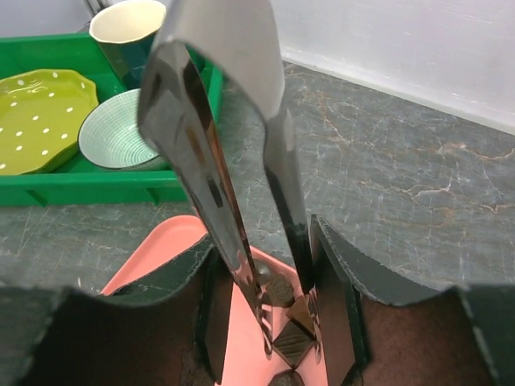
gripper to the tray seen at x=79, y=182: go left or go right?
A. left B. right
A. left
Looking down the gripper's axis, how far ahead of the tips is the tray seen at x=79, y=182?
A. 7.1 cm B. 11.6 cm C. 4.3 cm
B. 11.6 cm
